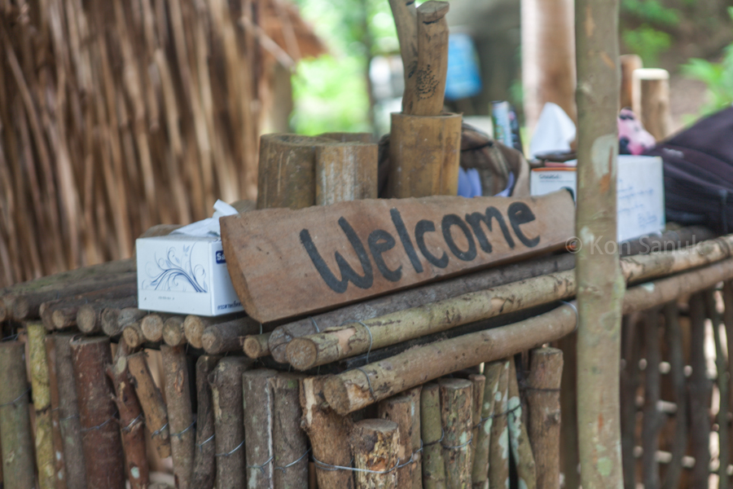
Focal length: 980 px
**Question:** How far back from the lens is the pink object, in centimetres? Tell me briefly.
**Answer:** The depth of the pink object is 183 cm.

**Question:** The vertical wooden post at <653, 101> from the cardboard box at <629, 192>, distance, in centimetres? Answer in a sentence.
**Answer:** The distance from the vertical wooden post at <653, 101> to the cardboard box at <629, 192> is 96 cm.

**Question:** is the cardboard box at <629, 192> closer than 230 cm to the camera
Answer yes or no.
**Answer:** Yes.

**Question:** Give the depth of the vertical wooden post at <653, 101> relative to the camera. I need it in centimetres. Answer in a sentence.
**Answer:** The vertical wooden post at <653, 101> sits 250 cm from the camera.

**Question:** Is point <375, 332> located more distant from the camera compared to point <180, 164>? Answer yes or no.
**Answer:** No.

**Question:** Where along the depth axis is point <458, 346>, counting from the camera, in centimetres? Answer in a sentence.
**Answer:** In this image, the depth of point <458, 346> is roughly 123 cm.

